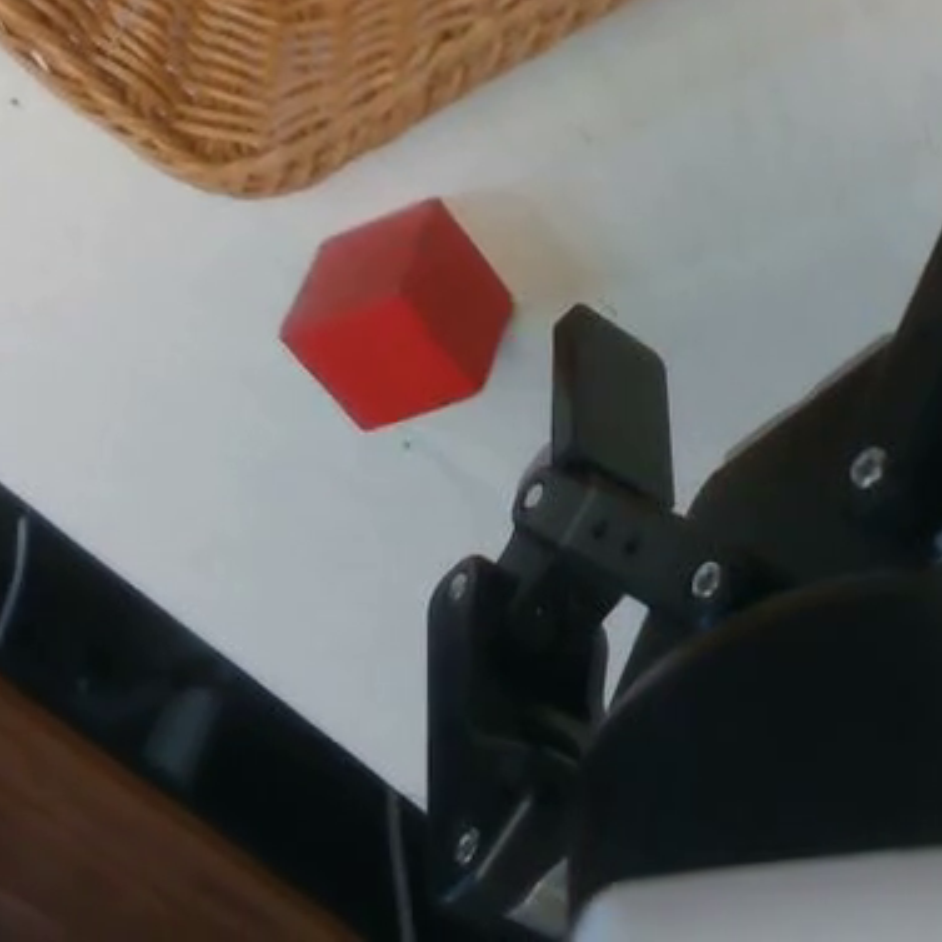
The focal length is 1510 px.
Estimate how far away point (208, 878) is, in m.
0.925
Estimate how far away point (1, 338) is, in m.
0.576
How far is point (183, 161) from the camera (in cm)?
42.3
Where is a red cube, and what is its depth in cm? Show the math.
Pixel: (398, 318)
Edges: (319, 382), (482, 254)
Size in the image = √((482 - 319)² + (382 - 254)²) = 207 px
Actual size ≈ 6.8 cm
Depth = focal length · actual size / size in the image = 1510 · 6.8 / 207 = 49.6 cm
